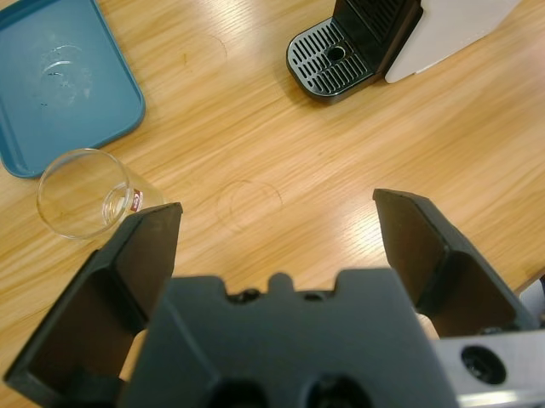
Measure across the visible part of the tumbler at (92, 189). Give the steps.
Physical size ≈ 7.9 cm
Edges: (41, 218), (130, 169)
Size in the image = √((130 - 41)² + (218 - 169)²) = 102 px
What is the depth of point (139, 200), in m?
0.23
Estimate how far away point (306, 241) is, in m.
0.28
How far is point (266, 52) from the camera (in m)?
0.31
